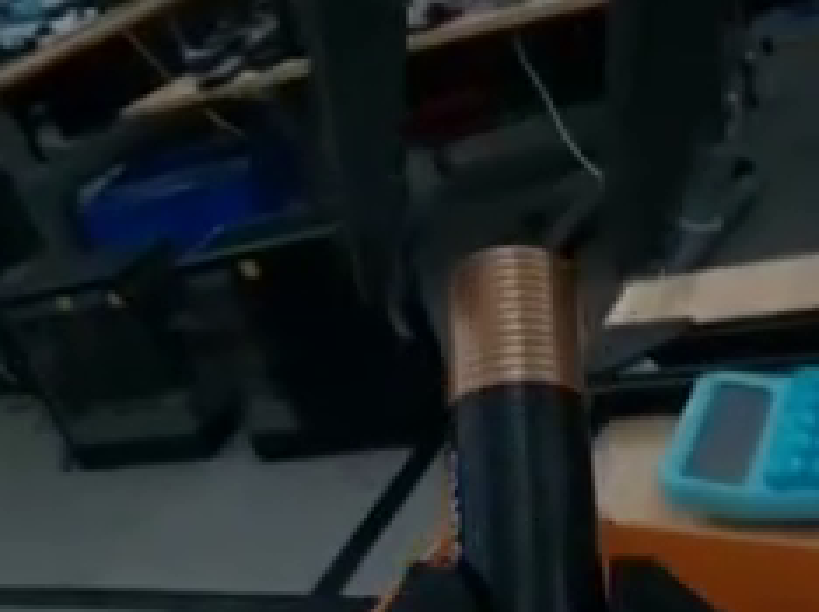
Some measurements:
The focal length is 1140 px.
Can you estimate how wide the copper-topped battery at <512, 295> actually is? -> 0.5 inches
